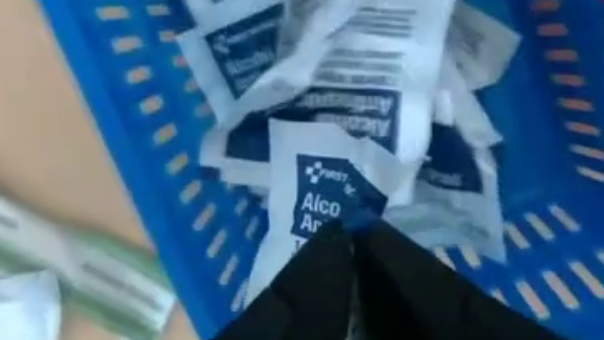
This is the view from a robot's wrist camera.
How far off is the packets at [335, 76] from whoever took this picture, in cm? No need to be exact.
Roughly 12 cm
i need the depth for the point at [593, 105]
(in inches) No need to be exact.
Roughly 5 in
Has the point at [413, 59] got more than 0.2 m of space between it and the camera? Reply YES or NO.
NO
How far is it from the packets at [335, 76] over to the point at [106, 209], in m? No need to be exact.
Roughly 0.09 m
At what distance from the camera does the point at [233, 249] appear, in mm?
Roughly 127 mm
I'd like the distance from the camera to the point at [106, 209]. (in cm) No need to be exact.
Roughly 17 cm
